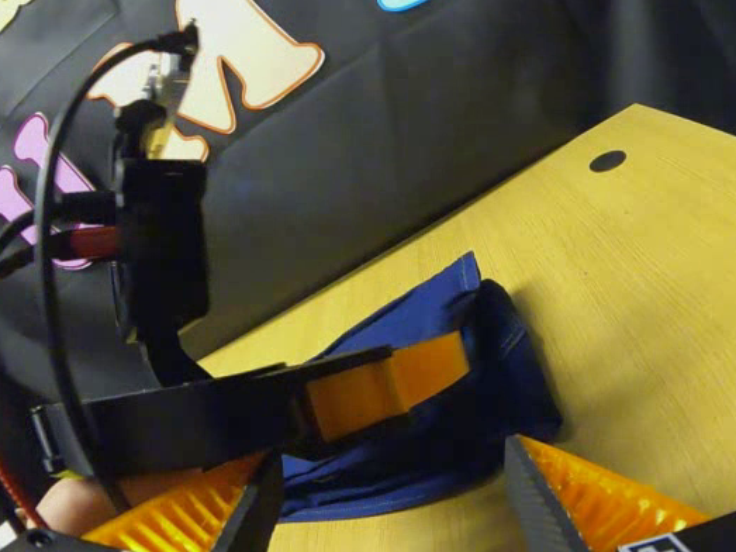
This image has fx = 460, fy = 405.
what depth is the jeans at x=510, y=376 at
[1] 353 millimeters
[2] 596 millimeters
[1]
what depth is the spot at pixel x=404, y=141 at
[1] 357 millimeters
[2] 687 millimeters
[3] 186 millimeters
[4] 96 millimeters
[2]
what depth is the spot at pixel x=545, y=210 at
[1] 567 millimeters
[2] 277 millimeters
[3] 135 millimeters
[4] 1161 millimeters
[1]
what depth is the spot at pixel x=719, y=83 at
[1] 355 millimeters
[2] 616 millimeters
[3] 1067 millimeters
[2]
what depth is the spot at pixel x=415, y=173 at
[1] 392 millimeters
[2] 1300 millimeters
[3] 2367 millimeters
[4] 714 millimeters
[4]
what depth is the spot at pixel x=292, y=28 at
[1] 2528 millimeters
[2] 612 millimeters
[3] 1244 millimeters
[2]
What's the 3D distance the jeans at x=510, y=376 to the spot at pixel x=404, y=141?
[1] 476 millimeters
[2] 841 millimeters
[1]
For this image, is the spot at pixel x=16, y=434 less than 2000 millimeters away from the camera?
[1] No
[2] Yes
[2]
